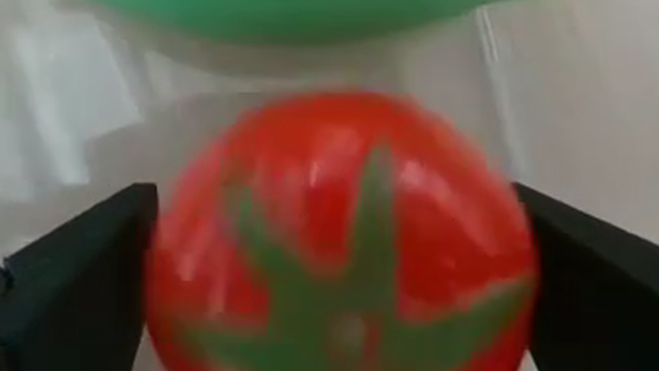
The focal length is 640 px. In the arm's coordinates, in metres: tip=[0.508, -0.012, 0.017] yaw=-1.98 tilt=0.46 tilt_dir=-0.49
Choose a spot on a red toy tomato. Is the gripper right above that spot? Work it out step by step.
Red toy tomato: pixel (342, 267)
Where the gripper would land: (330, 217)
Gap right in the picture ≈ -0.003 m
Gap up in the picture ≈ -0.003 m
Picture right, in the arm's axes = (cos(yaw), sin(yaw)) = (cos(-1.98), sin(-1.98)) = (-0.398, -0.917)
Picture up, in the arm's axes = (-sin(yaw), cos(yaw)) = (0.917, -0.398)
Move = gap right * picture right + gap up * picture up = -0.003 * (-0.398, -0.917) + (-0.003) * (0.917, -0.398) = (-0.002, 0.004) m
Target = tip + move = (0.508, -0.012) + (-0.002, 0.004) = (0.506, -0.008) m
Length of the move = sqrt((-0.002)^2 + 0.004^2) = 0.004 m
Lined up (within 0.02 m)? 0.004 < 0.02, so yes
